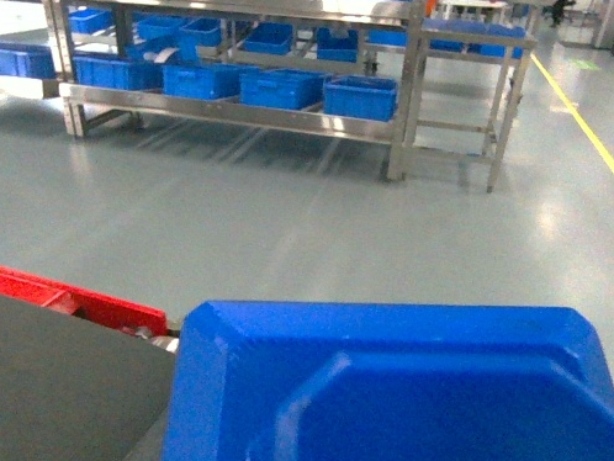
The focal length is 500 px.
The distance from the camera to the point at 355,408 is 5.8 centimetres.
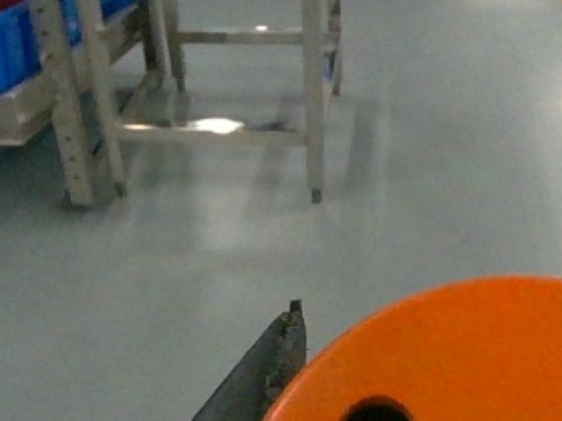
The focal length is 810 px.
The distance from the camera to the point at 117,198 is 201.3 centimetres.
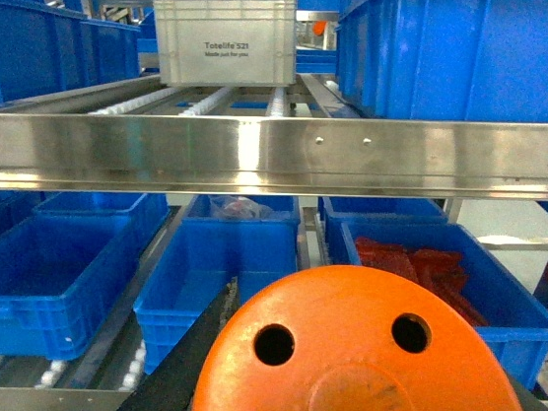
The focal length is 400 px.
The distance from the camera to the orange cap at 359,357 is 7.0 centimetres.
